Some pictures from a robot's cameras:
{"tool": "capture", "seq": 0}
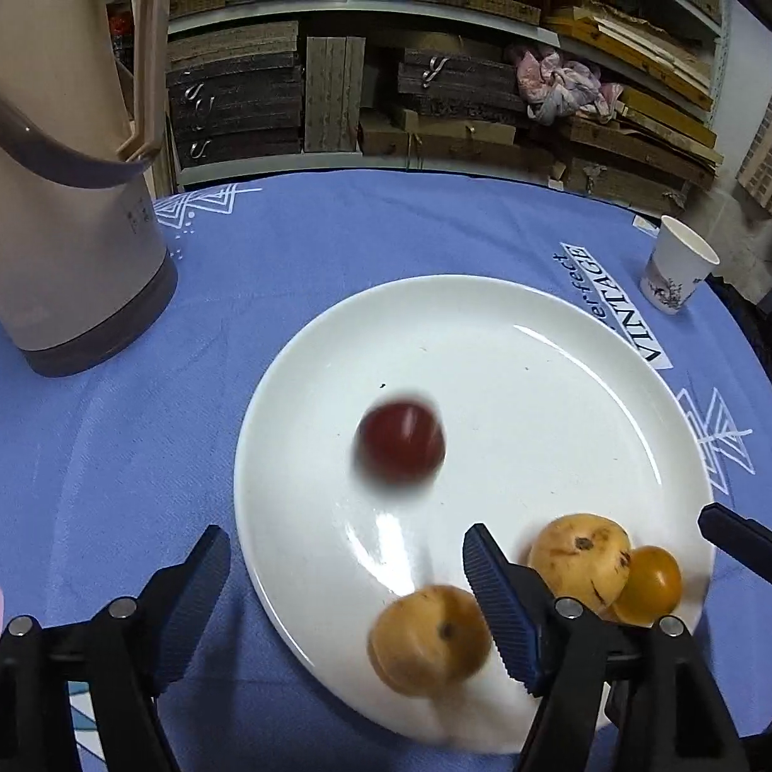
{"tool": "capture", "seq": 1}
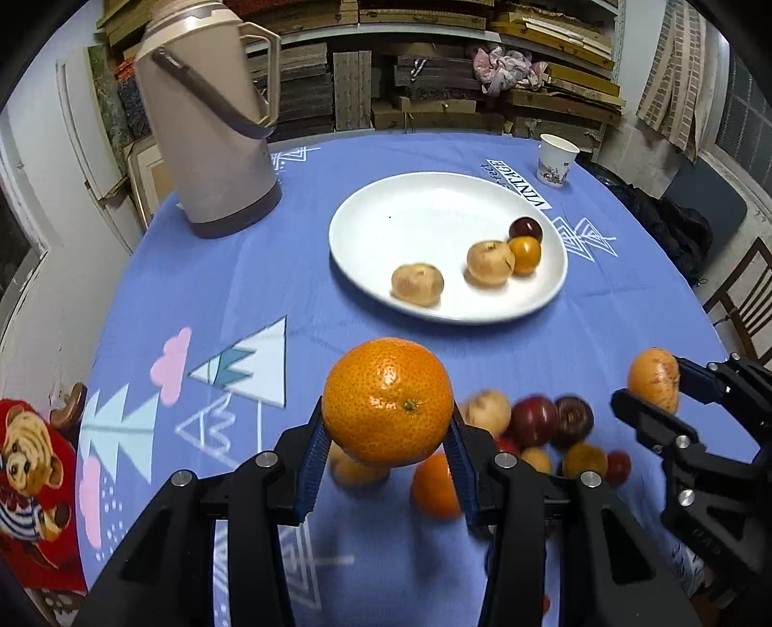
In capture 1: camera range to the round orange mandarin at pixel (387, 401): 9 centimeters.
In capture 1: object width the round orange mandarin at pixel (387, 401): 4 centimeters.
